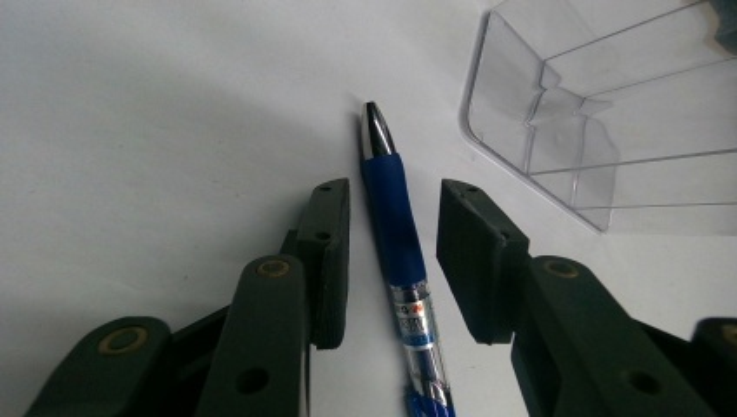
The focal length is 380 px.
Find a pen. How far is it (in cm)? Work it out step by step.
Location: (400, 252)
Endpoints: (382, 265), (422, 257)
Apparent size = sqrt((422 - 382)^2 + (265 - 257)^2) = 41 px
Actual size ≈ 1.3 cm
Distance from the camera = focal length * actual size / apparent size = 380 * 1.3 / 41 = 12.0 cm
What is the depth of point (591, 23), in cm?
20.6
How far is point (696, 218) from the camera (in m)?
0.16
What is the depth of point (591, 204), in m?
0.20
